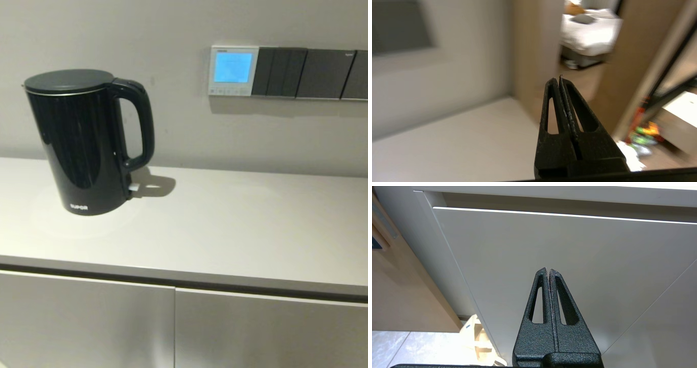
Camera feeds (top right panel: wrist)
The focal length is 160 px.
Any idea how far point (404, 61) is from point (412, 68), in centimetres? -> approximately 2.5 cm
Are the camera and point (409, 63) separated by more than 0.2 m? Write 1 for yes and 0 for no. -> 1
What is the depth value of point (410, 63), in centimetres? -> approximately 40.8 cm
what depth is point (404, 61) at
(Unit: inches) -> approximately 15.6 in
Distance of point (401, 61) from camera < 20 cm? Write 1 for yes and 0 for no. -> 0
